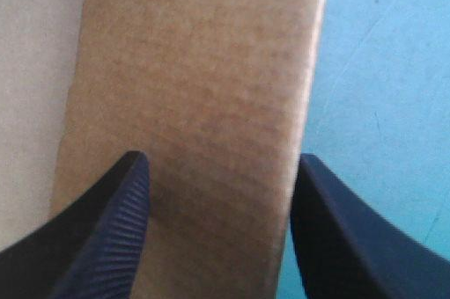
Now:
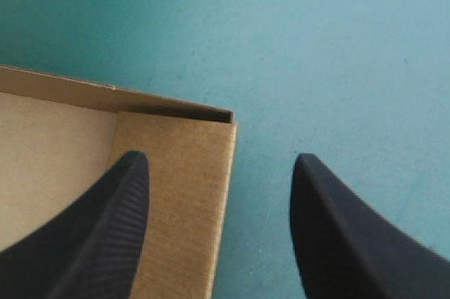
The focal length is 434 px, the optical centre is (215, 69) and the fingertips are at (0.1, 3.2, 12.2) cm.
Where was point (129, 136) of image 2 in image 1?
out of view
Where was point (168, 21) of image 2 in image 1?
out of view
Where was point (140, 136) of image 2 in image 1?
out of view
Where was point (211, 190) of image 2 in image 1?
[275, 64]
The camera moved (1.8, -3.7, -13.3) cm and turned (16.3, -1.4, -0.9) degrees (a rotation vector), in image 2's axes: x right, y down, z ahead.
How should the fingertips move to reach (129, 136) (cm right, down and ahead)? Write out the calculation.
Match in image 1: out of view, so can't triangulate
Depth ≈ 30.1 cm
Right of the camera = (x − centre x) × depth ÷ focal length = (129 − 215) × 30.1 ÷ 434 = -6.0 cm
Down from the camera = (y − centre y) × depth ÷ focal length = (136 − 69) × 30.1 ÷ 434 = 4.6 cm
Offset = (right, down, depth) − fingertips = (-6.0, 4.6, 30.1) − (0.1, 3.2, 12.2) = (-6.1, 1.4, 17.9) cm
Between the fingers? no
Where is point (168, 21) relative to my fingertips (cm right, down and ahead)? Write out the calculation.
Match in image 1: out of view, so can't triangulate
Depth ≈ 34.7 cm
Right of the camera = (x − centre x) × depth ÷ focal length = (168 − 215) × 34.7 ÷ 434 = -3.8 cm
Down from the camera = (y − centre y) × depth ÷ focal length = (21 − 69) × 34.7 ÷ 434 = -3.8 cm
Offset = (right, down, depth) − fingertips = (-3.8, -3.8, 34.7) − (0.1, 3.2, 12.2) = (-3.9, -7.0, 22.5) cm
Between the fingers? no
